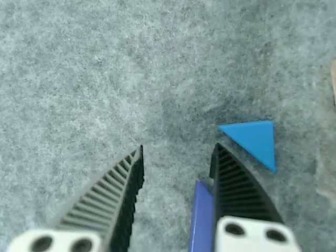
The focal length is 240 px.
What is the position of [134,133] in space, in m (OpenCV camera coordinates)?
(-0.022, 0.005, 0.161)

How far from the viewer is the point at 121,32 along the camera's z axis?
0.528ft

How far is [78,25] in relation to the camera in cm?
16.3

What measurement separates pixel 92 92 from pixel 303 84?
0.14 metres

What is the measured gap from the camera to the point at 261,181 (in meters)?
0.15

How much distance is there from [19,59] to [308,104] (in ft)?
0.64

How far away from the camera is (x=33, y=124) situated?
0.546 ft

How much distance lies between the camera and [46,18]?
0.17 meters

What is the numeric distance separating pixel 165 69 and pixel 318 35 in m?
0.10

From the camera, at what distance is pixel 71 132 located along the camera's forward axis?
0.539ft

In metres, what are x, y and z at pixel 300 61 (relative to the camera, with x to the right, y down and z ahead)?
(0.085, -0.041, 0.151)

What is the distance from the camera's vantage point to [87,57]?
0.16 meters

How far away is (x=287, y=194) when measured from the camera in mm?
152

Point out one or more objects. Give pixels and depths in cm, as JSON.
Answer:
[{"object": "light blue triangle", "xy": [254, 139], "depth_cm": 14.9}]

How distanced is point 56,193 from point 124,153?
57 millimetres
